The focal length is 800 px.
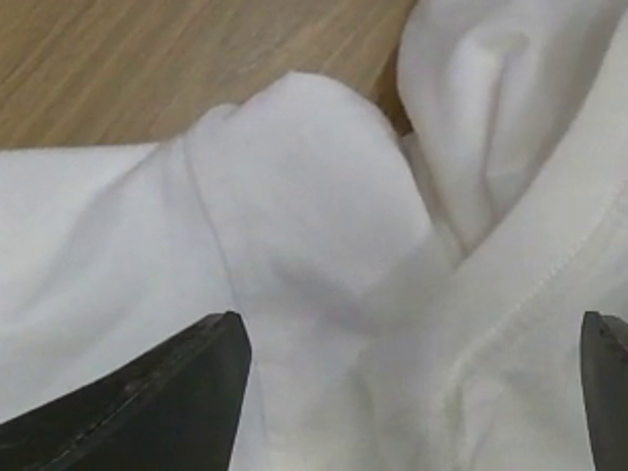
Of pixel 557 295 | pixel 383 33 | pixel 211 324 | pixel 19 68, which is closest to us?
pixel 211 324

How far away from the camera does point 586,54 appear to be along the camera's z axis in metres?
0.23

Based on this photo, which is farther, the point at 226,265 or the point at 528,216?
the point at 226,265

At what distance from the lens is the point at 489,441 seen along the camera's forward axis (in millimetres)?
217

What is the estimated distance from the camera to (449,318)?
215 mm

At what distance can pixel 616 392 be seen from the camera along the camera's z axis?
0.11 metres

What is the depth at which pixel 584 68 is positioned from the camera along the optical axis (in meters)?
0.23

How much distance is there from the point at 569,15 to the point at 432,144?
6.1cm

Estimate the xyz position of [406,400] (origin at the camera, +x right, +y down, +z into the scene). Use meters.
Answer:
(0.026, 0.046, 0.224)

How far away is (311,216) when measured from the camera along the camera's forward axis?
23.7 centimetres

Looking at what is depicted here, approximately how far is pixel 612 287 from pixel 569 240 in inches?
0.78

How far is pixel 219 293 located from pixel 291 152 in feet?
0.16

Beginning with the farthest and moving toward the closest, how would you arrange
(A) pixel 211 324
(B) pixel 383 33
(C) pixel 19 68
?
(B) pixel 383 33, (C) pixel 19 68, (A) pixel 211 324

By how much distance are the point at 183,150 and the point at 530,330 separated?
115 millimetres

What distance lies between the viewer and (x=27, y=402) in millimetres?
256

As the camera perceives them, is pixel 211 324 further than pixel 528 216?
No

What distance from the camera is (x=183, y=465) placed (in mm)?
118

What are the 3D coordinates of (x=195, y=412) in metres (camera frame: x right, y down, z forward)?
(-0.017, 0.026, 0.123)

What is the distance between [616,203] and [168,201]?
13.0 cm

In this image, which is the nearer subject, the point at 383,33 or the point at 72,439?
the point at 72,439

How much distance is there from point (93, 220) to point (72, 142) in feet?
0.09

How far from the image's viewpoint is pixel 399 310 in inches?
9.27

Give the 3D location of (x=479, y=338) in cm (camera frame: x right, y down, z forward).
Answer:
(4.4, 2.8, 20.9)
